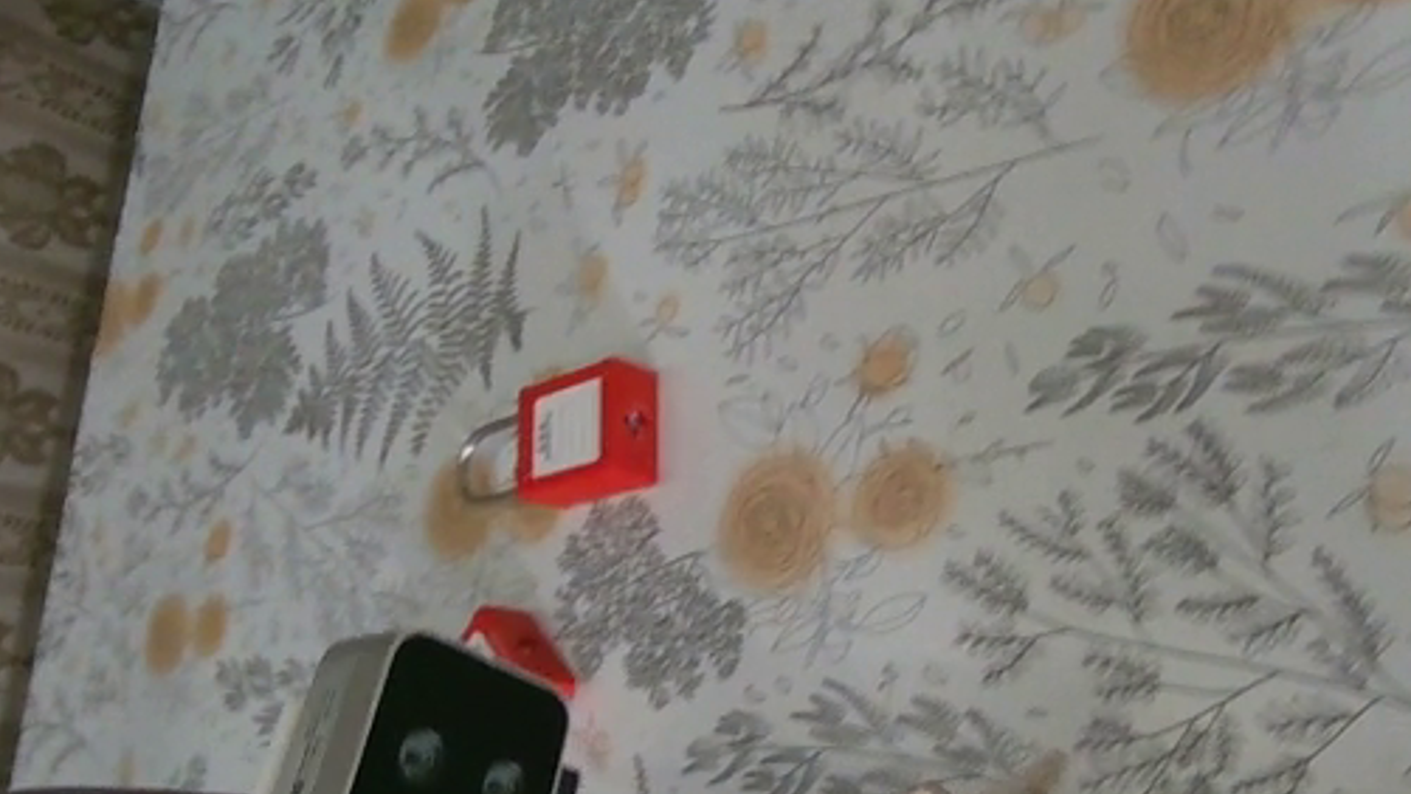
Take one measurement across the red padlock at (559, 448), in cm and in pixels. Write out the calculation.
Actual size ~ 4.2 cm
Edges: (559, 375), (559, 505)
Apparent size = 505 - 375 = 130 px
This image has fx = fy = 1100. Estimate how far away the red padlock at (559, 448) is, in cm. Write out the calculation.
Depth = focal length * actual size / apparent size = 1100 * 4.2 / 130 = 35.5 cm
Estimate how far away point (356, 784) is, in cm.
17.5
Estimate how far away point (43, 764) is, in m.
0.564
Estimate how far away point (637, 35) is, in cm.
39.5
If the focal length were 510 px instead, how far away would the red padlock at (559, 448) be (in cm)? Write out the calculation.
Depth = focal length * actual size / apparent size = 510 * 4.2 / 130 = 16.5 cm
